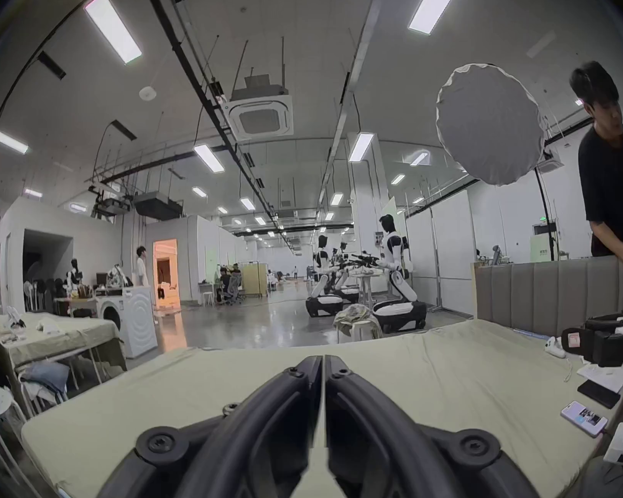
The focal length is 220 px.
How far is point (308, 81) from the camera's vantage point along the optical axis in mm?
4110

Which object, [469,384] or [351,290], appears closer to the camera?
[469,384]

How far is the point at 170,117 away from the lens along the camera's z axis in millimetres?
4216

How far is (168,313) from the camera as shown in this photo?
16.972 feet

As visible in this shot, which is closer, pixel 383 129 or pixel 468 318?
pixel 468 318

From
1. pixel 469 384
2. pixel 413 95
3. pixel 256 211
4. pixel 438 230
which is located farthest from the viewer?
pixel 256 211

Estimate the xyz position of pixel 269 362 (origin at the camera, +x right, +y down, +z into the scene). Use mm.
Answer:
(-203, 533, 919)

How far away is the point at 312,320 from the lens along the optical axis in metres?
3.94

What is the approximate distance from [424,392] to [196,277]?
7457 millimetres

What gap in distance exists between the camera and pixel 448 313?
2954 millimetres

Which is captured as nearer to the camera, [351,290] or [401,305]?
[401,305]

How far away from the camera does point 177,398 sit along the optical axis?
54.5 cm

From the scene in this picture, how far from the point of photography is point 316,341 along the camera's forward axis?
2.61 metres

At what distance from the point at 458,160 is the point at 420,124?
231.32 inches

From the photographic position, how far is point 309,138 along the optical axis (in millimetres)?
6637

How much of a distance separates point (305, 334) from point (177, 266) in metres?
5.83

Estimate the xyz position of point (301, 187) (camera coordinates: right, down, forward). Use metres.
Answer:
(-0.455, -2.655, 9.162)

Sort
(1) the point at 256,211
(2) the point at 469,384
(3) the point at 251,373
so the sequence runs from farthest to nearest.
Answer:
(1) the point at 256,211 → (3) the point at 251,373 → (2) the point at 469,384

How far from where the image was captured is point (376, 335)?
1.66m

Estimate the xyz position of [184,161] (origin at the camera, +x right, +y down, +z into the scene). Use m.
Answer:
(-4.563, -3.215, 6.670)

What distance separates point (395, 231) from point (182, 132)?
596.5cm

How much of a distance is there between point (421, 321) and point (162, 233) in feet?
26.52

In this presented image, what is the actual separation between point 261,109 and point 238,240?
6.02m
